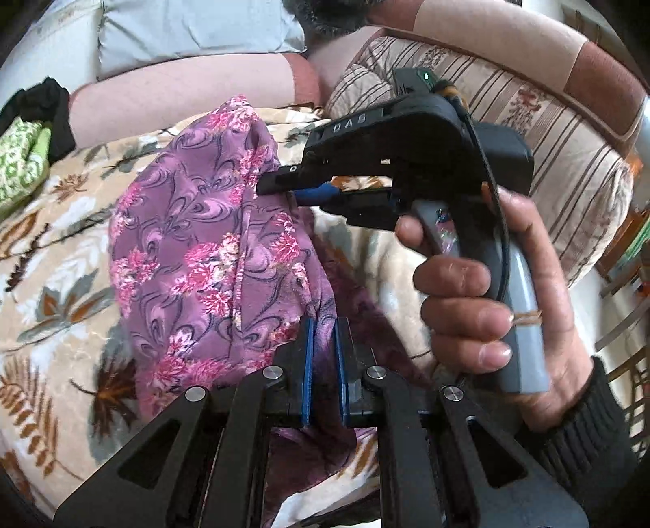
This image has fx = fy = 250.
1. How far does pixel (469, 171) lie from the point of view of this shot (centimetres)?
10.3 cm
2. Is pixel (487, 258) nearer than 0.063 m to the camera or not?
Nope
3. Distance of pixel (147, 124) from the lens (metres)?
0.415 m
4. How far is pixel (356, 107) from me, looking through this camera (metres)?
0.540 m
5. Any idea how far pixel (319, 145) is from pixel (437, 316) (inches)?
4.4 in
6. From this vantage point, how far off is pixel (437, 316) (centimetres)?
11.5 cm
